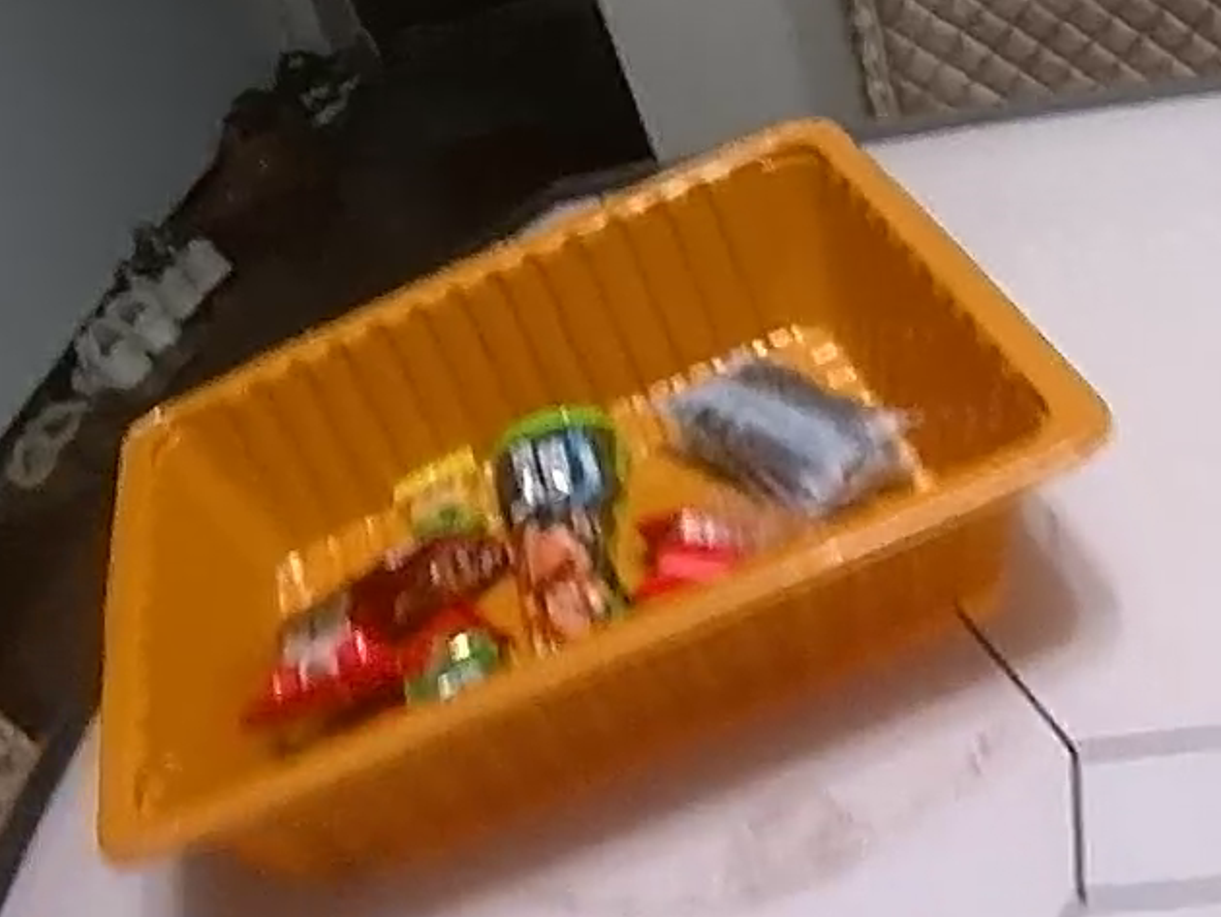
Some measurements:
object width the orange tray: 276 millimetres.
